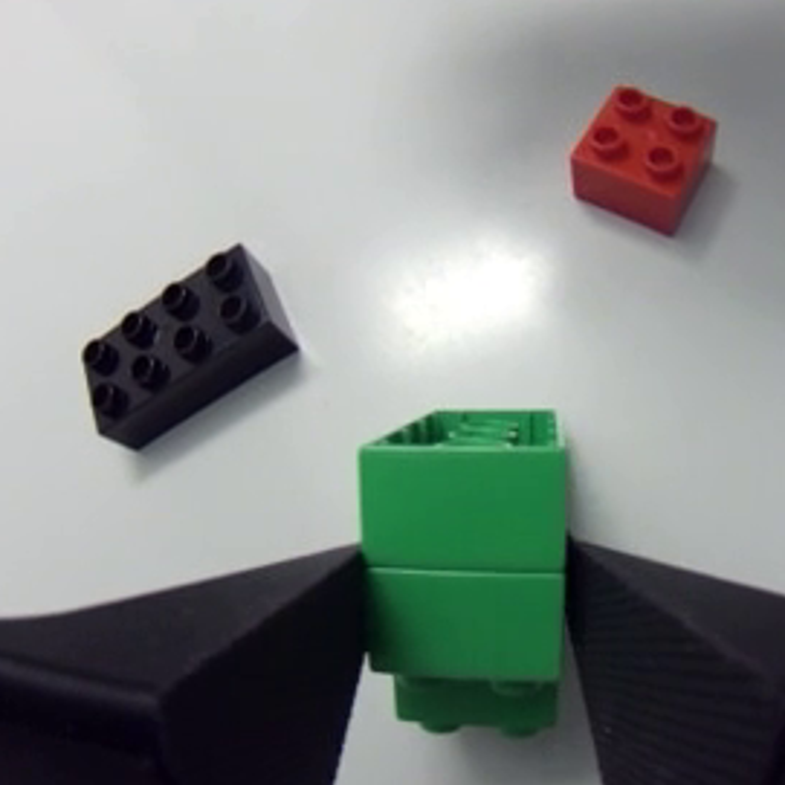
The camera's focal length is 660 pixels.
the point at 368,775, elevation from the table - 0 mm
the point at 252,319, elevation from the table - 19 mm
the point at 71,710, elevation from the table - 123 mm
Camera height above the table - 158 mm
